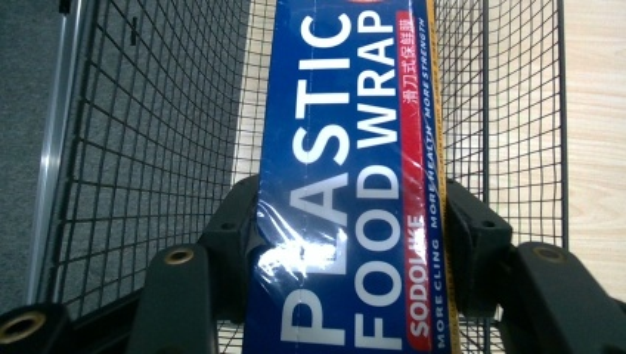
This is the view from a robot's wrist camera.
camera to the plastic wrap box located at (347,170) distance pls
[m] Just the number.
0.085

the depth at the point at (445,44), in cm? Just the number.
35.0

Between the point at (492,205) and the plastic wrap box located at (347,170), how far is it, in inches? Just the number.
12.2

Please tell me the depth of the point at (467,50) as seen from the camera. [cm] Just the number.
35.1

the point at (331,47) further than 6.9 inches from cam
nope

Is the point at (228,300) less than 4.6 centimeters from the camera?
nope

